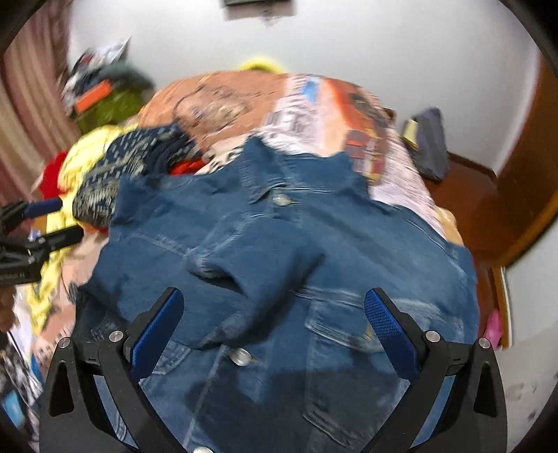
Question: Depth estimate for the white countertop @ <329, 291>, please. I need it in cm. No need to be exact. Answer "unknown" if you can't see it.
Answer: unknown

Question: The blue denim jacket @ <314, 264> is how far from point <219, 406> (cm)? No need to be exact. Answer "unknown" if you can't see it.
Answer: Best guess: 17 cm.

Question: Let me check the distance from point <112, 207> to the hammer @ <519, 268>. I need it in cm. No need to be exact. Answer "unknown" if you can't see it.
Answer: unknown

